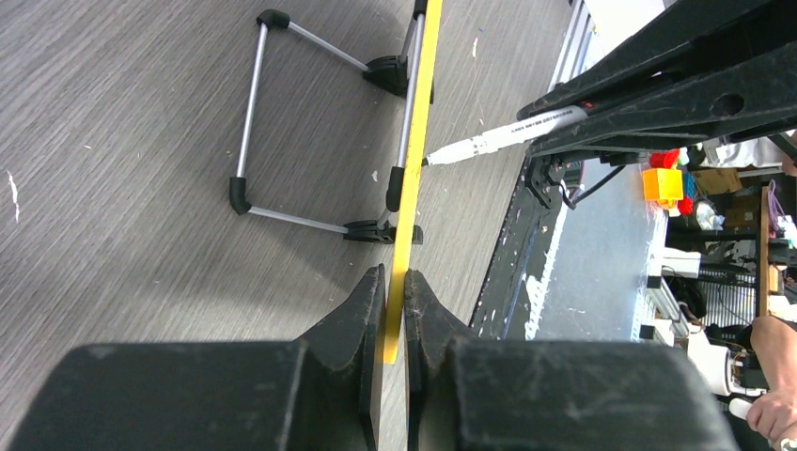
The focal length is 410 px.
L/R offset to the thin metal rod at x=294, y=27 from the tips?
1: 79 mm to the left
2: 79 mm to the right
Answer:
1
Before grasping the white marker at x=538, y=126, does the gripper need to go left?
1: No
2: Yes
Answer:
1
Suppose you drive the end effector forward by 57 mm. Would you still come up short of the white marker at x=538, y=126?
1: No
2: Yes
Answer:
2
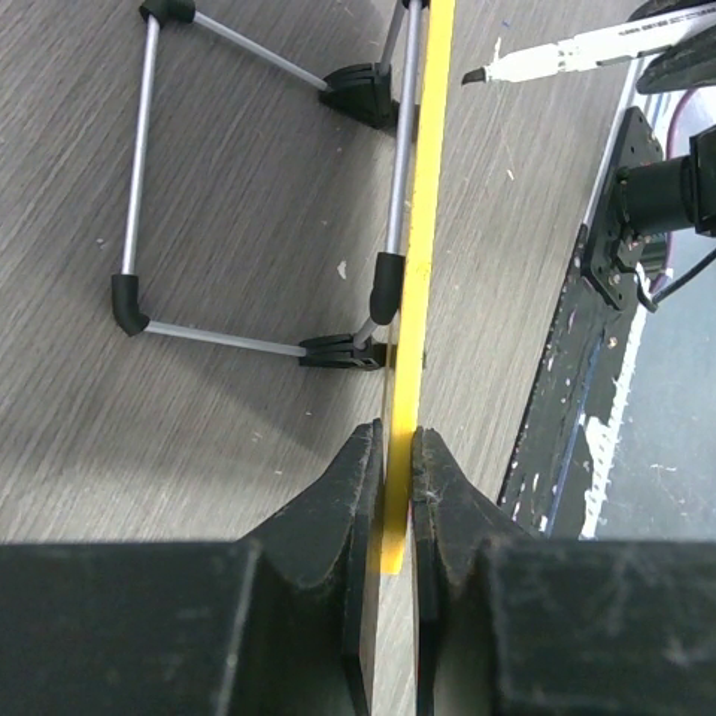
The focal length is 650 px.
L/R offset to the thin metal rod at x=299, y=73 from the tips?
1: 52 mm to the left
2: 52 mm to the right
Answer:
1
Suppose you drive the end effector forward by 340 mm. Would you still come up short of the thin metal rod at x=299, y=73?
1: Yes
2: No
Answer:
2
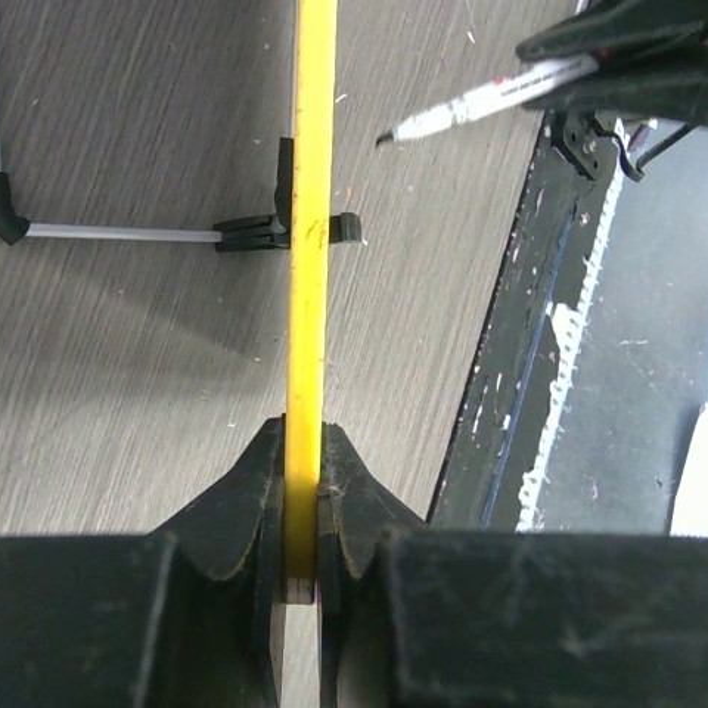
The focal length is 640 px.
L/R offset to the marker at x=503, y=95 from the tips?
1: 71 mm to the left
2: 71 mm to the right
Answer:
2
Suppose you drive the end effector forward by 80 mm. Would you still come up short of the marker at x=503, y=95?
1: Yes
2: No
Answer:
1
